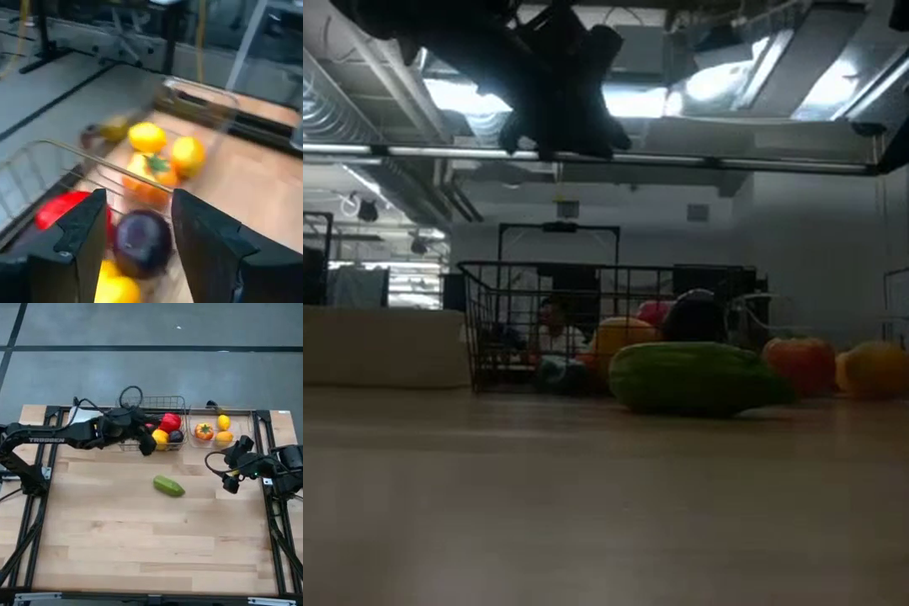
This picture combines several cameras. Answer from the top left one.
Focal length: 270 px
The gap between the jaw tips and the dark purple eggplant at (143,240) is about seventeen centimetres.
